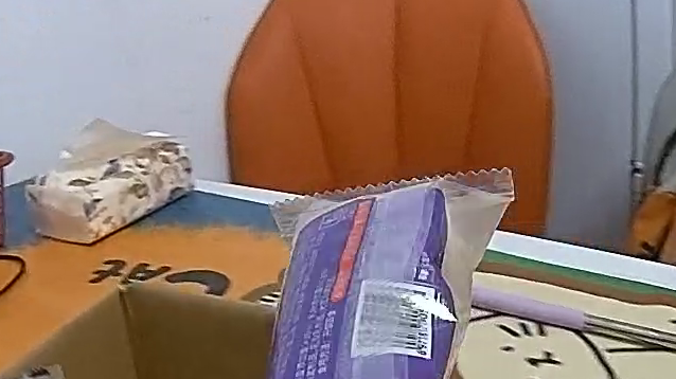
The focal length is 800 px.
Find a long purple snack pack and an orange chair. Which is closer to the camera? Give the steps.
Long purple snack pack: at (372, 355), depth ≈ 13.3 cm
Orange chair: at (394, 92), depth ≈ 116.2 cm
Compare the depths: 13.3 < 116.2
Closer to the camera: long purple snack pack
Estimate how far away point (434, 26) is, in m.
1.121
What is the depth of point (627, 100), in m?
1.092
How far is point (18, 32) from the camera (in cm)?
87.5
